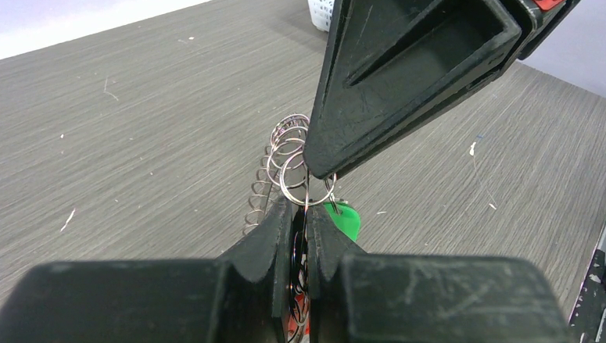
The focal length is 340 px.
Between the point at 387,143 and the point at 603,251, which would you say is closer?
the point at 387,143

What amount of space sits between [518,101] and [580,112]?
92 millimetres

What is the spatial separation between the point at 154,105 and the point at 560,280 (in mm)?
477

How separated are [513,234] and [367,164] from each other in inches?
6.41

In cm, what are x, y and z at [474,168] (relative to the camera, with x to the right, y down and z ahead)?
(20.2, -0.4, 39.6)

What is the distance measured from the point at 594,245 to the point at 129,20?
716mm

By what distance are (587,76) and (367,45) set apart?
0.631 meters

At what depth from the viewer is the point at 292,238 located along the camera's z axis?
0.098m

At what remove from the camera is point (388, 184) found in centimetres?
36.8

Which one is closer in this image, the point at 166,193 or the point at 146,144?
the point at 166,193

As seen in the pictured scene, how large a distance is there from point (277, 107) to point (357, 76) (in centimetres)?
32.9

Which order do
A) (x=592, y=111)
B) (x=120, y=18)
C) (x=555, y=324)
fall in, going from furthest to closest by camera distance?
1. (x=120, y=18)
2. (x=592, y=111)
3. (x=555, y=324)

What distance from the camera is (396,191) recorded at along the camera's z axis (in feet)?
1.189

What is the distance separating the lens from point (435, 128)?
0.440 m

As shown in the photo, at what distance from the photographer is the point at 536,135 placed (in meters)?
0.447

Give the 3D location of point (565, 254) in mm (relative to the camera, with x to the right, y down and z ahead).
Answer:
(256, 81, 325)

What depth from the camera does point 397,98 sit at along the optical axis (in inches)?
4.58

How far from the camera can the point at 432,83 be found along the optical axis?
0.363ft

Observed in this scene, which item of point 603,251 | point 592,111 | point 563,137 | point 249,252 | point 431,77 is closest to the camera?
point 249,252

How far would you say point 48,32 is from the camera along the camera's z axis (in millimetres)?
513

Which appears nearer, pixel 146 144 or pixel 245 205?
pixel 245 205

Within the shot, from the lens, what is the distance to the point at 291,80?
0.488 m

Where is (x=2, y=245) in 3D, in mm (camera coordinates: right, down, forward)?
(-257, 64, 288)
